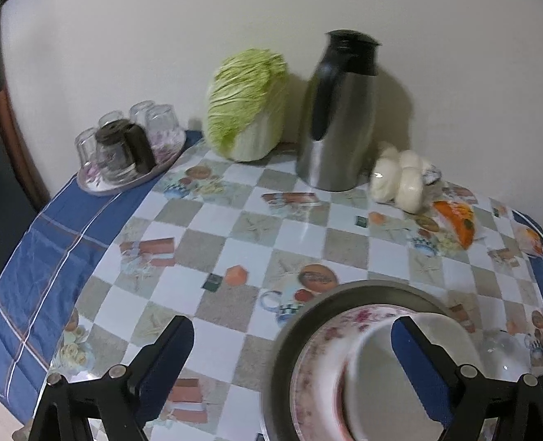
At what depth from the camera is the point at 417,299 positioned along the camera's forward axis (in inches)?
9.11

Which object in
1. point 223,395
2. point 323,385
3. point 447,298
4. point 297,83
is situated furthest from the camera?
point 297,83

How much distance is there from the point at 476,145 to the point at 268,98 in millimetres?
455

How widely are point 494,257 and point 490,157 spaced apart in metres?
0.240

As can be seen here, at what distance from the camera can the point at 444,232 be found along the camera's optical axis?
0.378 m

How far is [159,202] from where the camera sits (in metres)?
0.404

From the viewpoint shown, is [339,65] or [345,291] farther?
[339,65]

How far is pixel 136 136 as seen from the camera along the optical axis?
1.291ft

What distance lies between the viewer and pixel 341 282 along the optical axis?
0.308 metres

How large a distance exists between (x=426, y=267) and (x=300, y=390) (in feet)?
0.884

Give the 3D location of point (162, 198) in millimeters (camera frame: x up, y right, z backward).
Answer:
(41, -189, -411)

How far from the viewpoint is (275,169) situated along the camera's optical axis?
479mm

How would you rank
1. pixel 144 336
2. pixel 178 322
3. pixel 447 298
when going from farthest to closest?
pixel 447 298, pixel 144 336, pixel 178 322

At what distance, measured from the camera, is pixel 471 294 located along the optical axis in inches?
11.33

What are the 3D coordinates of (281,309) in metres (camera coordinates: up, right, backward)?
(-0.104, 0.011, -0.283)

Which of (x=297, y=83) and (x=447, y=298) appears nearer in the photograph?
(x=447, y=298)

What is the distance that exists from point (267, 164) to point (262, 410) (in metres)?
0.420

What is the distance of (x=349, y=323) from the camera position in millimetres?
224

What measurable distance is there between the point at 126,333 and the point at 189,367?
9.4cm

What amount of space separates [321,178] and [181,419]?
40.8 centimetres

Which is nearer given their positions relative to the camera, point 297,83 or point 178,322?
point 178,322

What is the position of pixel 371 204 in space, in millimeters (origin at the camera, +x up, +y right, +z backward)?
(30, 173, -416)

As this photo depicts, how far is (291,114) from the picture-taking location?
1.665ft
